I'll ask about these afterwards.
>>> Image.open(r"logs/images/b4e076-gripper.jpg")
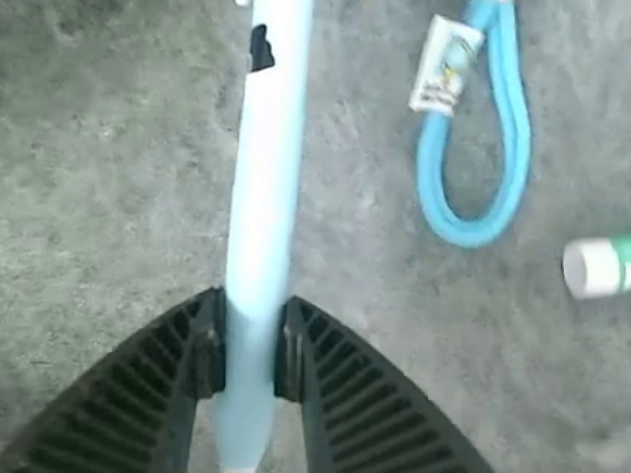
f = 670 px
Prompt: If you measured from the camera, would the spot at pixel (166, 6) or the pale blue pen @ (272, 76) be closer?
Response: pale blue pen @ (272, 76)

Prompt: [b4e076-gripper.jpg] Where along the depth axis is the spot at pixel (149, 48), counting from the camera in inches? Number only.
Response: 8.6

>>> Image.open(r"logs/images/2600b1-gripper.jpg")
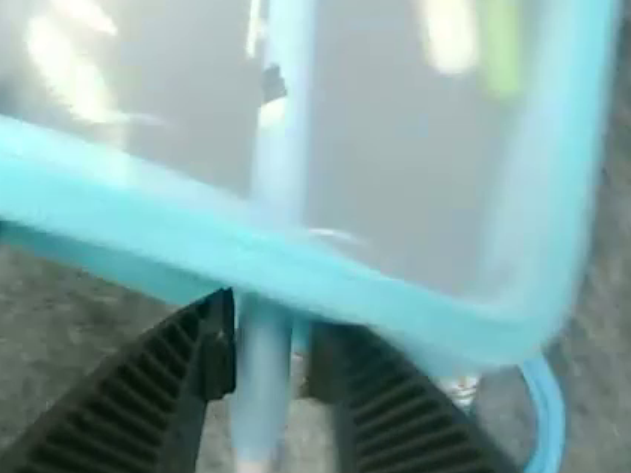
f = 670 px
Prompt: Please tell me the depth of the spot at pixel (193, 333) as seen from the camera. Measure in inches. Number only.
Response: 4.8

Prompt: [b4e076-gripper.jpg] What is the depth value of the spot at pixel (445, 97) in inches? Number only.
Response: 9.2

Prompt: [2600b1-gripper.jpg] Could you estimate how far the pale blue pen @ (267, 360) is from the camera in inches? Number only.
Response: 5.2

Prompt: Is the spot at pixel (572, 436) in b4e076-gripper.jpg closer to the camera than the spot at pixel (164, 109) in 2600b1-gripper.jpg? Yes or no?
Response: no

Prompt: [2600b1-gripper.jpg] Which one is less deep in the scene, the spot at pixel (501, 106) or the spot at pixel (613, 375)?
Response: spot at pixel (501, 106)

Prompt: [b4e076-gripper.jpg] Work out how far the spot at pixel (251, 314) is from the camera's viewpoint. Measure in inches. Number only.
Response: 5.2

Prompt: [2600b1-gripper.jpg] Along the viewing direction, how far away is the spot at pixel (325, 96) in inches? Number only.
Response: 7.7

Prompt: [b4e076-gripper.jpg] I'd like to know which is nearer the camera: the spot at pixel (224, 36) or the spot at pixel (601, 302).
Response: spot at pixel (224, 36)

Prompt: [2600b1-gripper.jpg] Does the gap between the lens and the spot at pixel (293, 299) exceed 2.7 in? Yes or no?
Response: yes

